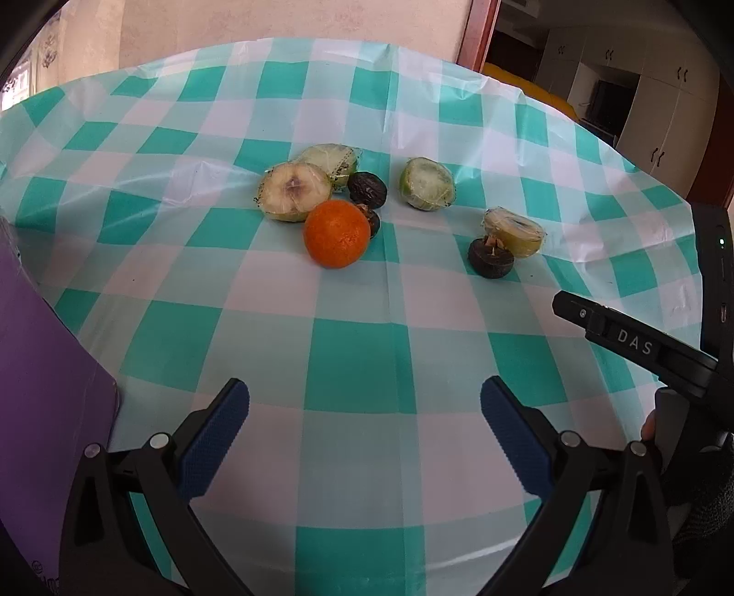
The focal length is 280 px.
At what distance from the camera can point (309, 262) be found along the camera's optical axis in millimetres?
196

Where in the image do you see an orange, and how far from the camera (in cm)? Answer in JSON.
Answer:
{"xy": [337, 234], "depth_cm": 16.9}

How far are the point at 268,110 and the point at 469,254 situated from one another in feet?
0.891

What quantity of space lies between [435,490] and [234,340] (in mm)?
131

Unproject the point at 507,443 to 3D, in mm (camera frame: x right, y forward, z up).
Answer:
(48, 79, -48)

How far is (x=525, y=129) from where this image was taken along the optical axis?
11.18 inches

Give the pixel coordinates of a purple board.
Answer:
[41,394]

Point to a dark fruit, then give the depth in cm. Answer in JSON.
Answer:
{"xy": [490, 258], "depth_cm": 20.9}

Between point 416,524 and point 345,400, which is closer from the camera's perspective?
point 416,524

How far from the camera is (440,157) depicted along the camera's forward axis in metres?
0.295

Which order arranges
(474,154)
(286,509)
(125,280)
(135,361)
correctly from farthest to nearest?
(474,154)
(125,280)
(135,361)
(286,509)

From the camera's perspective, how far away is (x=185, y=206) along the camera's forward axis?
220 millimetres

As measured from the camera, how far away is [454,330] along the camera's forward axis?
176mm

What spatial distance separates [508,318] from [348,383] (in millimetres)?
129

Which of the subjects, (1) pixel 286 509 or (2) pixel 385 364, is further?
(2) pixel 385 364

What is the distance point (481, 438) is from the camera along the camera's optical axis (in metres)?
0.129

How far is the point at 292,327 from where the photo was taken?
0.519ft

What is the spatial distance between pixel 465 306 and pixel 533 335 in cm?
5.9

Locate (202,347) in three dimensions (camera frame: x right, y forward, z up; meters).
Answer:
(-0.091, 0.138, -0.026)

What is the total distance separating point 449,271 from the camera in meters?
0.215
